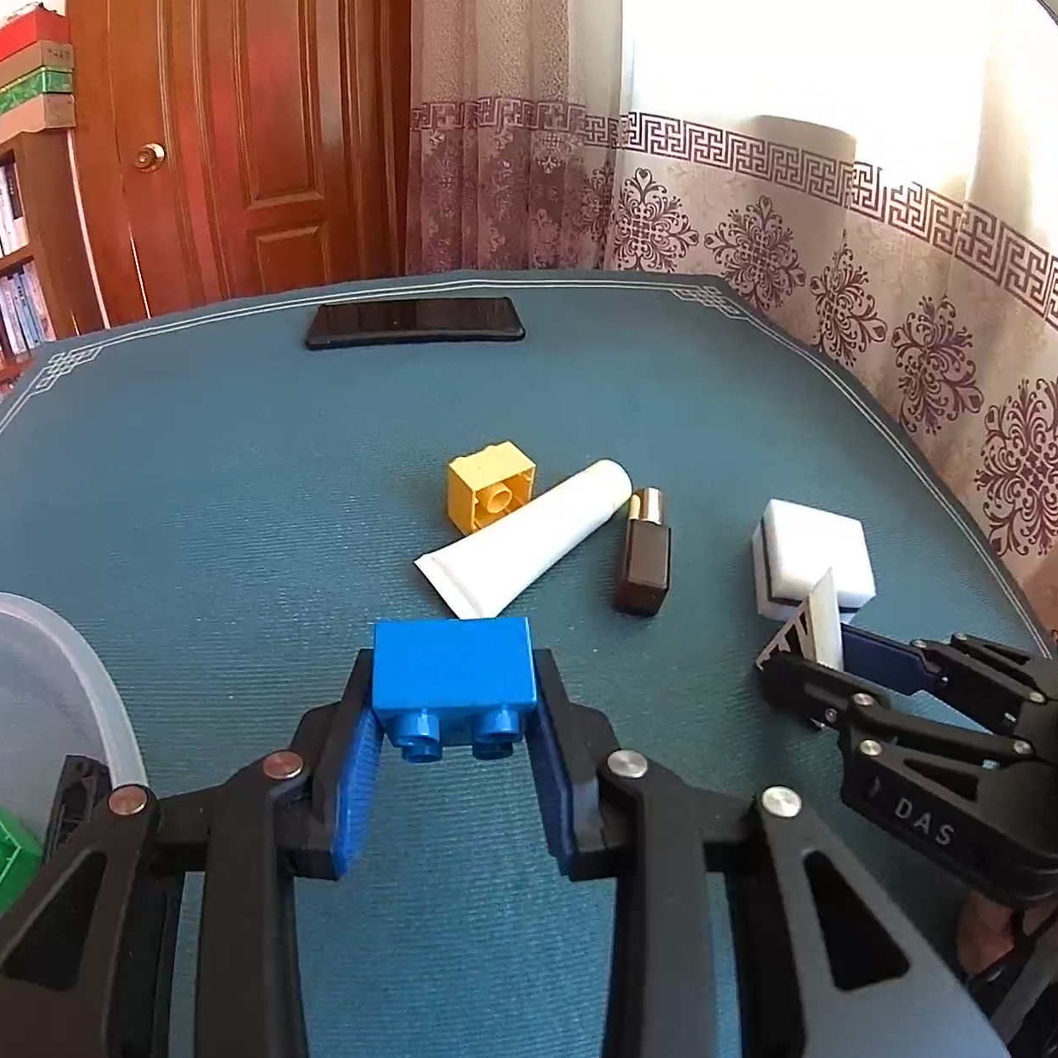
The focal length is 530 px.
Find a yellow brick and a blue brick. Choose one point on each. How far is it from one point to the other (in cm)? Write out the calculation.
Yellow brick: at (490, 490), depth ≈ 21.8 cm
Blue brick: at (453, 661), depth ≈ 10.2 cm
Difference in the image plane ≈ 4.5 cm
Depth difference = 21.8 - 10.2 = 11.6 cm
Straight-line distance = sqrt(difference in the image plane^2 + depth difference^2) = sqrt(4.5^2 + 11.6^2) = 12.4 cm
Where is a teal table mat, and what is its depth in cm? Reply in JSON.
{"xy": [205, 503], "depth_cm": 24.8}
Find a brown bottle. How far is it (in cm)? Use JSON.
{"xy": [644, 559], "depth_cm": 19.6}
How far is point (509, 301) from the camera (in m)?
0.412
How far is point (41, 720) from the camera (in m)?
0.152
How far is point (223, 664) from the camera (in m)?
0.184
